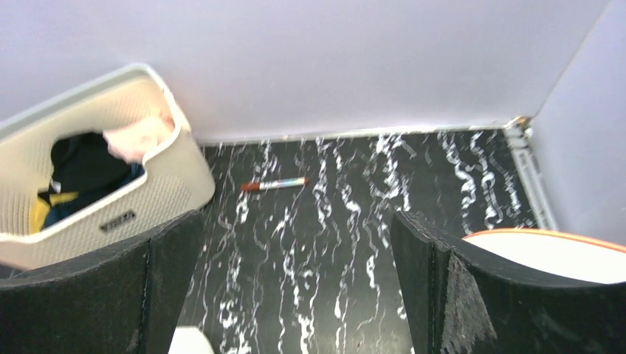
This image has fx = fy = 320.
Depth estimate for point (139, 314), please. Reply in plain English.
From the lens, point (139, 314) is about 9.1cm away.
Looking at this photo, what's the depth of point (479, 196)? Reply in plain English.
From where the picture was taken, point (479, 196) is about 58.2cm away.
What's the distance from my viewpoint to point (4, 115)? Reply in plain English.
From the lens, point (4, 115) is about 74.3cm away.
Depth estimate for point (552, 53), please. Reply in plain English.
The distance between the lens and point (552, 53) is 54.5cm.
